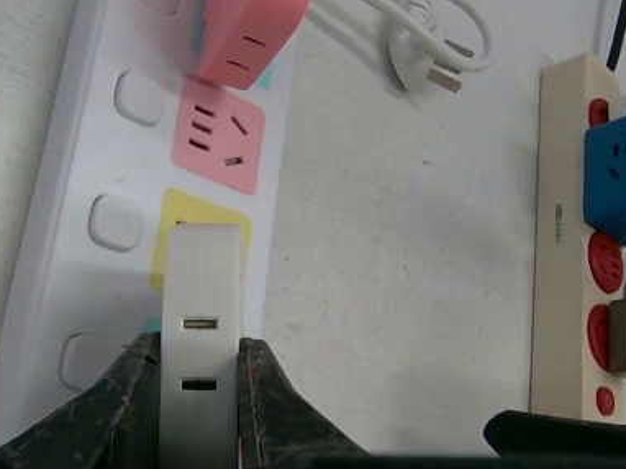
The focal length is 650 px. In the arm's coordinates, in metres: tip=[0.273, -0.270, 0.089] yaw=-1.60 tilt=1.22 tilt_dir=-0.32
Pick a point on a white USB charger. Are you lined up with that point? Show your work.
White USB charger: at (204, 273)
Spot straight below the gripper: (108, 367)
Gap right in the image ≈ -0.008 m (measured in the arm's xy plane; from this camera angle, the point appears right of the landing spot)
Gap up in the image ≈ 0.016 m
Image right, in the arm's axes = (cos(yaw), sin(yaw)) = (cos(-1.60), sin(-1.60)) = (-0.029, -1.000)
Image up, in the arm's axes = (-sin(yaw), cos(yaw)) = (1.000, -0.029)
Move = gap right × image right + gap up × image up = -0.008 × (-0.029, -1.000) + 0.016 × (1.000, -0.029) = (0.016, 0.008) m
New position = tip + move = (0.273, -0.270) + (0.016, 0.008) = (0.289, -0.262) m
Length of the move = √(0.016² + 0.008²) = 0.018 m
Lined up (within 0.02 m)? 0.018 < 0.02, so yes
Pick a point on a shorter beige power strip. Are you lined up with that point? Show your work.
Shorter beige power strip: at (557, 225)
Spot straight below the gripper: (108, 367)
Gap right in the image ≈ 0.281 m
Gap up in the image ≈ 0.098 m
Image right, in the arm's axes = (cos(yaw), sin(yaw)) = (cos(-1.60), sin(-1.60)) = (-0.029, -1.000)
Image up, in the arm's axes = (-sin(yaw), cos(yaw)) = (1.000, -0.029)
Move = gap right × image right + gap up × image up = 0.281 × (-0.029, -1.000) + 0.098 × (1.000, -0.029) = (0.090, -0.284) m
New position = tip + move = (0.273, -0.270) + (0.090, -0.284) = (0.363, -0.554) m
Length of the move = √(0.090² + (-0.284)²) = 0.298 m
Lined up (within 0.02 m)? 0.298 ≥ 0.02, so no
